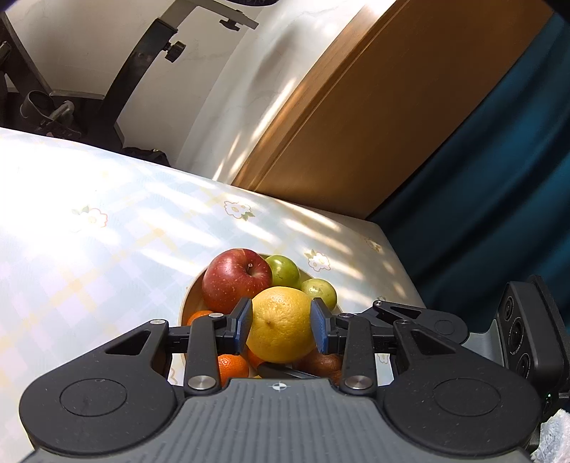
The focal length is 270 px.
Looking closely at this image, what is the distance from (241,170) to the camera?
1.610 ft

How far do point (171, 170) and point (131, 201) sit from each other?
0.100m

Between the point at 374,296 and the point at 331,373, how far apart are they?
0.245 meters

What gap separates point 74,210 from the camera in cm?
21.3

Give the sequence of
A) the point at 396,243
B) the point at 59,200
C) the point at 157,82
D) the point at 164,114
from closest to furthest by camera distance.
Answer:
the point at 59,200
the point at 396,243
the point at 157,82
the point at 164,114

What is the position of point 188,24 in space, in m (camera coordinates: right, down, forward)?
(-0.288, -0.680, 0.594)

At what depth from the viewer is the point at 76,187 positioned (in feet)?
0.749

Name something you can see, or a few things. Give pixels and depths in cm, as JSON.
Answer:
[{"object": "yellow citrus", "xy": [281, 324], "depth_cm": 15.7}]

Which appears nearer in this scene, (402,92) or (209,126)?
(402,92)

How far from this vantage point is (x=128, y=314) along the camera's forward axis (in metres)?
0.194

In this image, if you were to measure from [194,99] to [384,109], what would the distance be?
719 millimetres

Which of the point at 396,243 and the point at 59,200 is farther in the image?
the point at 396,243

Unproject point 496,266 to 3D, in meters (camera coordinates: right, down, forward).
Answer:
(0.480, 0.060, 0.442)

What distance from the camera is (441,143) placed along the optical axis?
1.596 ft

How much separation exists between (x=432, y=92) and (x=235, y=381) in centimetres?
50.6

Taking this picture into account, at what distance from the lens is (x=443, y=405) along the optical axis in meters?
0.044

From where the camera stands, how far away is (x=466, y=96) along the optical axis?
1.232 ft

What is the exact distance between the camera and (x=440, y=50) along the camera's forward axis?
0.287 metres
